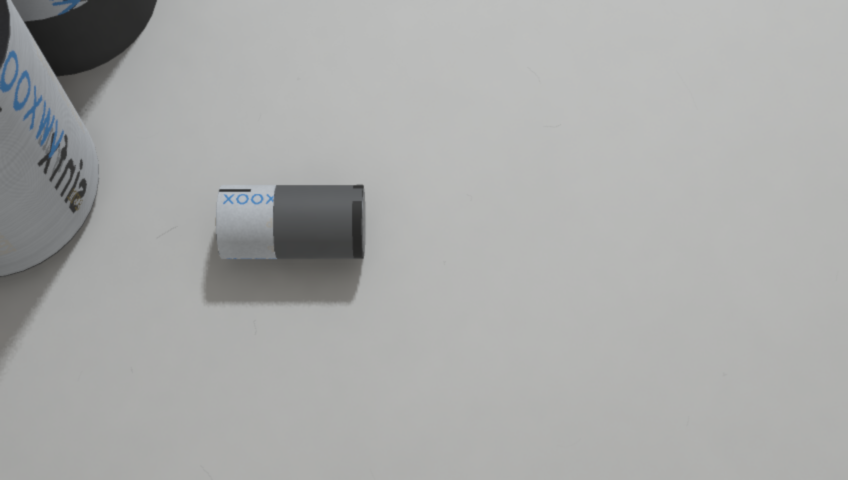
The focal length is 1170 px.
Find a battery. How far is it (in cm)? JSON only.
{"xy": [291, 221], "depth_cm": 39.9}
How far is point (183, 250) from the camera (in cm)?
42.1
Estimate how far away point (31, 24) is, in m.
0.41
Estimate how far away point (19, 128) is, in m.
0.35
